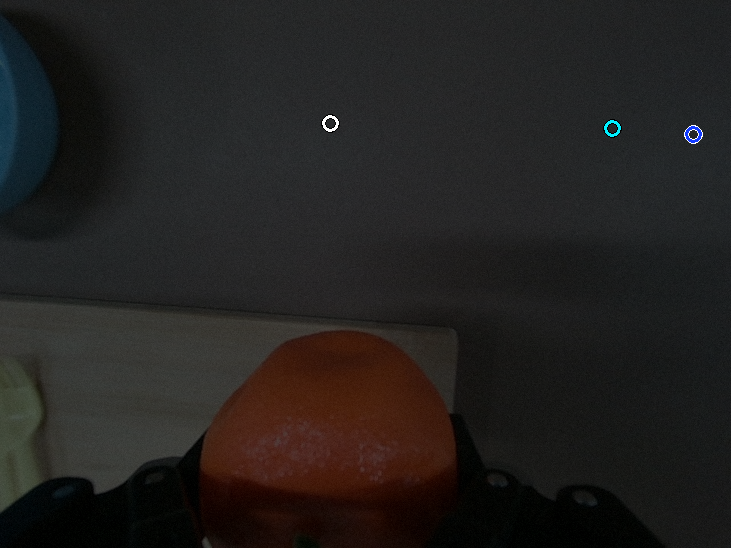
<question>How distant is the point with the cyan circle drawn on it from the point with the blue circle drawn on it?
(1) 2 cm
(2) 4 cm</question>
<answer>(2) 4 cm</answer>
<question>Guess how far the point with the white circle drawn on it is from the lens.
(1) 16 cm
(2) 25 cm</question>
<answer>(2) 25 cm</answer>
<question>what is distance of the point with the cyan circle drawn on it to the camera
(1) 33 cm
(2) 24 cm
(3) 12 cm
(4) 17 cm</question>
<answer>(2) 24 cm</answer>
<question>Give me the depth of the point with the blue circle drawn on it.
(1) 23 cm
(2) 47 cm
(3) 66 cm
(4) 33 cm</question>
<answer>(1) 23 cm</answer>
